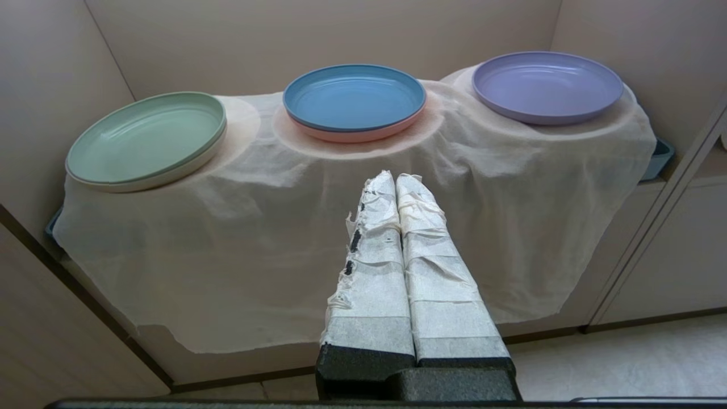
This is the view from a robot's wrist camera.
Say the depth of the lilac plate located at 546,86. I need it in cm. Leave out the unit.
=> 54.5
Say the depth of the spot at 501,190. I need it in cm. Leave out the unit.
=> 46.0
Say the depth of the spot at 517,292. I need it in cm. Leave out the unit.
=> 54.4
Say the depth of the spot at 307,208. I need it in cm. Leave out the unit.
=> 43.7
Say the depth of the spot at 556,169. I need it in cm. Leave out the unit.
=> 45.3
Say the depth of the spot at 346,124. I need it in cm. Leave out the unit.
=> 48.6
